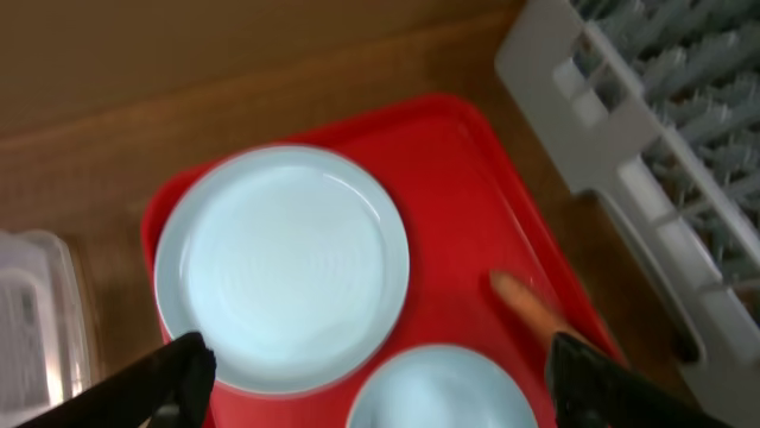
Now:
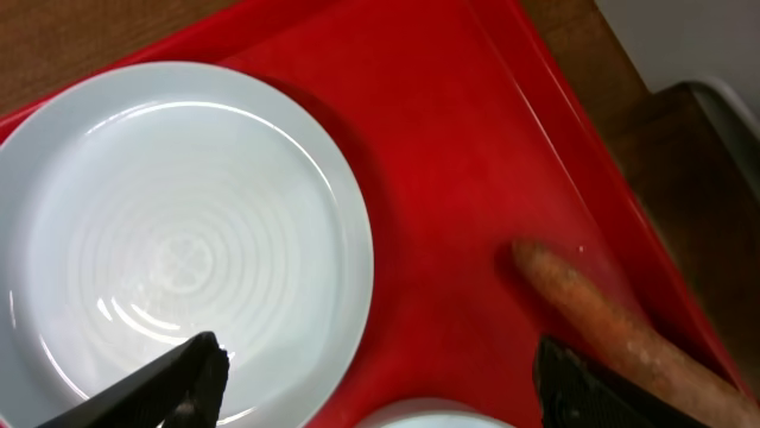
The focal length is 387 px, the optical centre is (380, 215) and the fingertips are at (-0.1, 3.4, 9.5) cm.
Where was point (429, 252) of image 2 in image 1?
[440, 275]
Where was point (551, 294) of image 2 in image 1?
[511, 300]
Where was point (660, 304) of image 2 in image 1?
[578, 316]
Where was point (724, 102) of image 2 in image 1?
[614, 211]
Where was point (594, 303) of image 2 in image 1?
[536, 306]
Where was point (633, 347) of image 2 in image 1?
[558, 331]
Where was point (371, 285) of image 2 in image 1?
[405, 287]
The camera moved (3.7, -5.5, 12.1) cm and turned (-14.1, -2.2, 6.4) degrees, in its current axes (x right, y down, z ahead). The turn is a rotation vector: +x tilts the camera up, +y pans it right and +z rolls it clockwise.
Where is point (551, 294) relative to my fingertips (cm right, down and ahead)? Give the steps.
In image 1: (511, 300)
Lens distortion: small
Without the rotation = (511, 300) rotated by (14.1, 2.2, -6.4) degrees = (529, 188)
Shift in y = 188 - 294 = -106 px
Pixels from centre = 188 - 215 = -27 px
Depth = (focal length * move down - pixels from centre * move ahead) / shift = (387 * (-5.5) - (-27) * 12.1) / (-106) = (-2128.5 - (-326.7)) / (-106) = -1801.8 / (-106) = 17.0 cm
Right of the camera = (x - centre x) * depth / focal length = (551 - 380) * 17.0 / 387 = 7.5 cm
Down from the camera = (y - centre y) * depth / focal length = (294 - 215) * 17.0 / 387 = 3.5 cm
Offset = (right, down, depth) - fingertips = (7.5, 3.5, 17.0) - (-0.1, 3.4, 9.5) = (7.6, 0.1, 7.5) cm
Between the fingers? no
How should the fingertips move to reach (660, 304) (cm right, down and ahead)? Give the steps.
In image 1: (578, 316)
Lens distortion: small
Without the rotation = (578, 316) rotated by (14.1, 2.2, -6.4) degrees = (596, 197)
Shift in y = 197 - 304 = -107 px
Pixels from centre = 197 - 215 = -18 px
Depth = (focal length * move down - pixels from centre * move ahead) / shift = (387 * (-5.5) - (-18) * 12.1) / (-107) = (-2128.5 - (-217.8)) / (-107) = -1910.7 / (-107) = 17.9 cm
Right of the camera ~ 13.2 cm
Down from the camera ~ 4.2 cm
Offset = (right, down, depth) - fingertips = (13.2, 4.2, 17.9) - (-0.1, 3.4, 9.5) = (13.3, 0.8, 8.4) cm
Between the fingers? no
